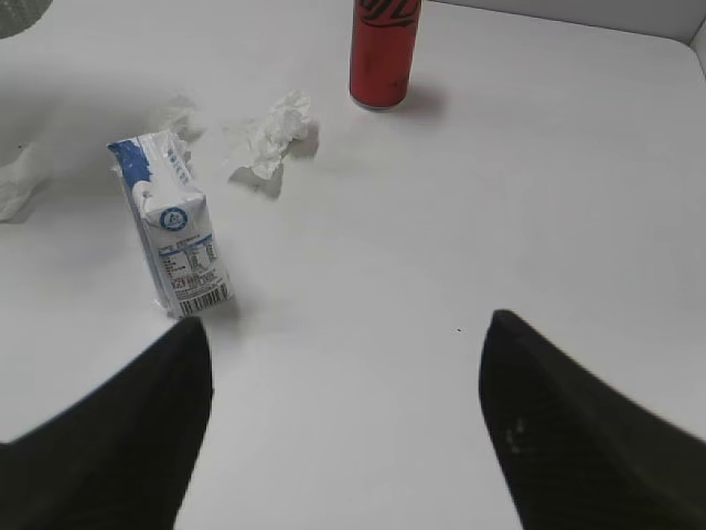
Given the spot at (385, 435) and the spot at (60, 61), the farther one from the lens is the spot at (60, 61).
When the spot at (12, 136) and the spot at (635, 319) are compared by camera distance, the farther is the spot at (12, 136).
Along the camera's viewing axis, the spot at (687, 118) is 530 mm out.
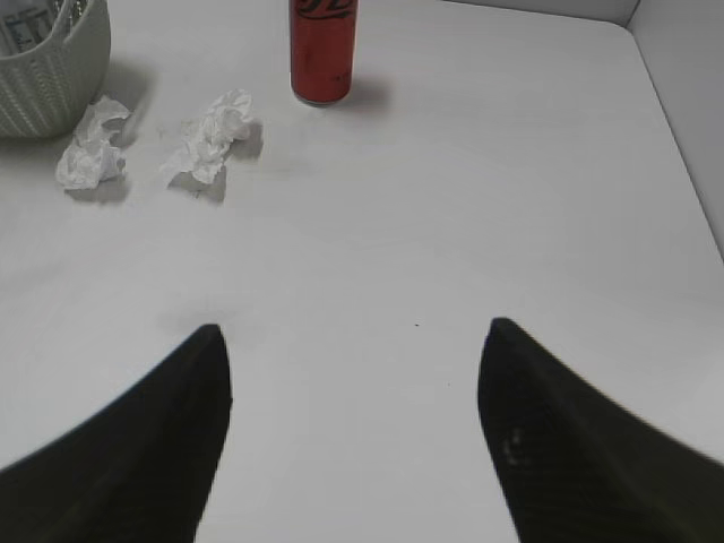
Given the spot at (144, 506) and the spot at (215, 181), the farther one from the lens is the spot at (215, 181).
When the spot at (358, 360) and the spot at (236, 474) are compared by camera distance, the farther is the spot at (358, 360).
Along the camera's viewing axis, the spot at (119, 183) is 430 mm out.
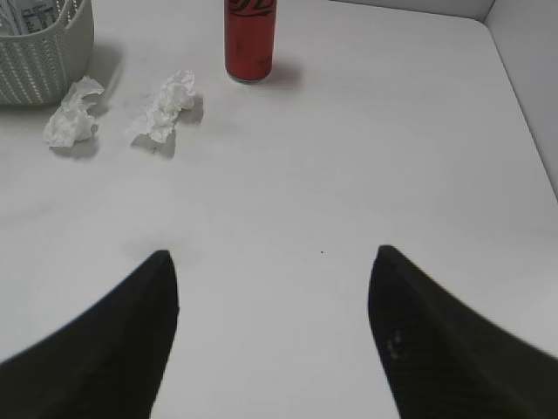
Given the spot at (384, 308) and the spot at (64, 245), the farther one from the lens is the spot at (64, 245).
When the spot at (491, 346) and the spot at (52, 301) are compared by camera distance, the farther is the spot at (52, 301).
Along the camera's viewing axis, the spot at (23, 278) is 338 mm out.
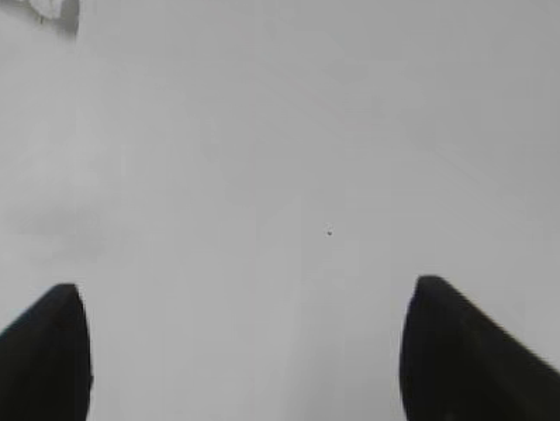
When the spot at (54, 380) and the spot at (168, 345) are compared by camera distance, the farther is the spot at (168, 345).
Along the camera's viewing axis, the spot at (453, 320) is 103 mm out.
